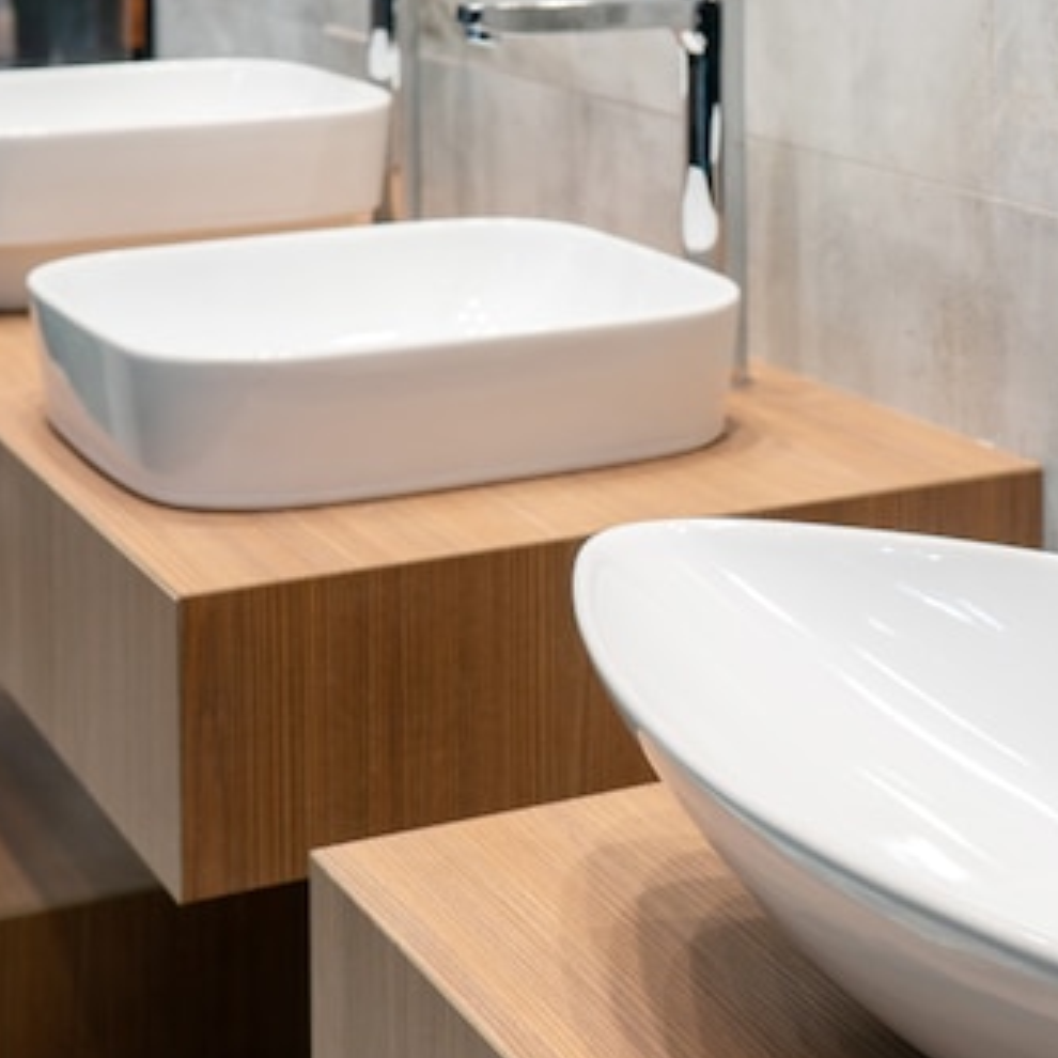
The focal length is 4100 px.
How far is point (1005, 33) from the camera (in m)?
2.153
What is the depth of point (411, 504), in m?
2.146
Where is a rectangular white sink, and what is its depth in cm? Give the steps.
Location: (379, 360)
Endpoints: (46, 373), (732, 347)
Size in the image = √((732 − 46)² + (373 − 347)²) = 686 px
True size ≈ 36.7 cm
Distance from the camera = focal length × true size ÷ size in the image = 4100 × 36.7 ÷ 686 = 219.3 cm
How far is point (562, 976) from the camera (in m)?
1.654
